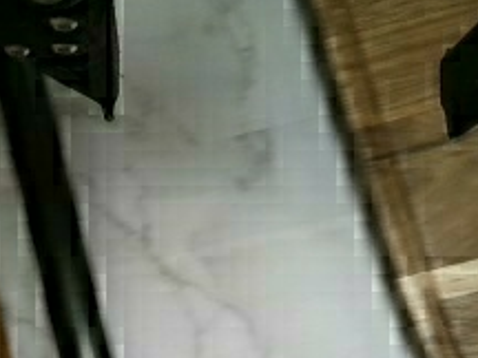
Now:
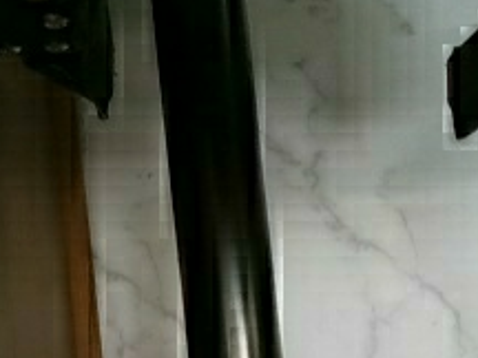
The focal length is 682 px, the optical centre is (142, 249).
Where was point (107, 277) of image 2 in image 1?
[16, 321]
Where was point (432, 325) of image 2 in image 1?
[235, 331]
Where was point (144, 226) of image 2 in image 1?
[38, 286]
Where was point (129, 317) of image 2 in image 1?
[34, 350]
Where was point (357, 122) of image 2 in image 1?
[171, 202]
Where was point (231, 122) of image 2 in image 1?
[67, 222]
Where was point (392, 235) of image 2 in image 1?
[203, 273]
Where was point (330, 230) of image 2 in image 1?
[163, 275]
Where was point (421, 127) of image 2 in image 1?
[212, 201]
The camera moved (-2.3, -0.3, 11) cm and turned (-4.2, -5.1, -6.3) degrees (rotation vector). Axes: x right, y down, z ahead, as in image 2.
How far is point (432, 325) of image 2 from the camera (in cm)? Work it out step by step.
Same point in image 1: (235, 331)
Lens distortion: small
Without the rotation = (235, 331) rotated by (4.2, 5.1, 6.3) degrees = (290, 295)
Disparity in x = 290 - 432 = -142 px
Pixels from centre = 290 - 142 = 148 px
Depth = (focal length * move right - pixels from centre * move ahead) / disparity = (682 * (-2.3) - 148 * 11) / (-142) = (-1568.6 - 1628) / (-142) = -3196.6 / (-142) = 22.5 cm
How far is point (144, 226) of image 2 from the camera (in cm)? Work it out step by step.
Same point in image 1: (38, 286)
Lens distortion: small
Without the rotation = (38, 286) rotated by (4.2, 5.1, 6.3) degrees = (99, 228)
Disparity in x = 99 - 144 = -45 px
Pixels from centre = 99 - 142 = -43 px
Depth = (focal length * move right - pixels from centre * move ahead) / disparity = (682 * (-2.3) - (-43) * 11) / (-45) = (-1568.6 - (-473)) / (-45) = -1095.6 / (-45) = 24.3 cm
